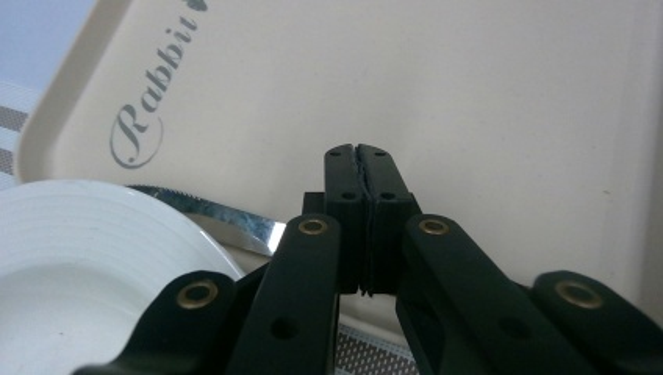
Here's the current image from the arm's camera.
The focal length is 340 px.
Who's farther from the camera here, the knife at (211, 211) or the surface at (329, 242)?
The knife at (211, 211) lies farther out.
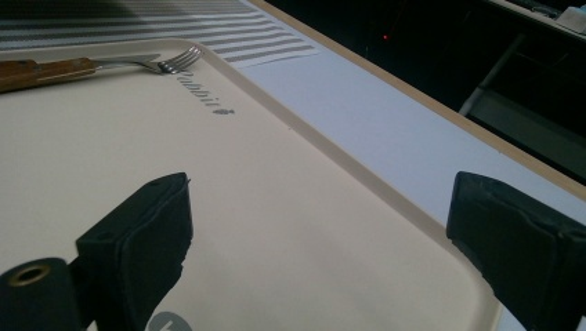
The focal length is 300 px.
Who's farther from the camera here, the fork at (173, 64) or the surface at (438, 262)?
The fork at (173, 64) lies farther out.
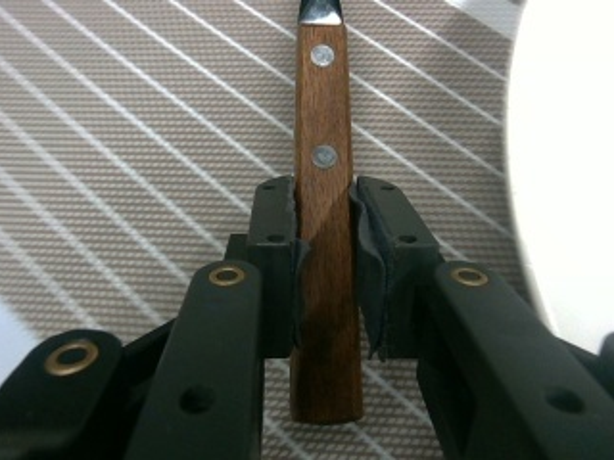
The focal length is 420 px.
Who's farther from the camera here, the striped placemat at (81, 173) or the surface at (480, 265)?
The striped placemat at (81, 173) lies farther out.
